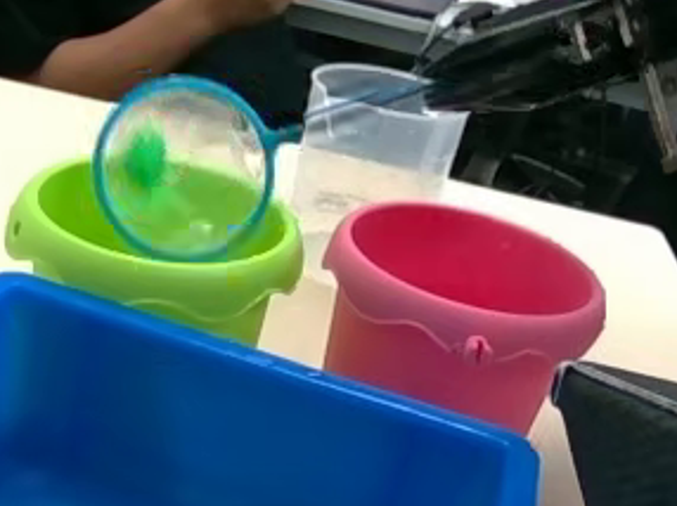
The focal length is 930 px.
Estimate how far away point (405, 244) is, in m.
0.399
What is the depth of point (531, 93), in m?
0.385
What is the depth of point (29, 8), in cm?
101.1
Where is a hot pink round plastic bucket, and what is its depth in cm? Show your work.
Position in the image: (460, 313)
Endpoints: (327, 267), (586, 351)
Apparent size = sqrt((586 - 327)^2 + (351 - 267)^2) = 272 px
Real size ≈ 10.5 cm
Distance from the camera = focal length * real size / apparent size = 930 * 10.5 / 272 = 35.9 cm
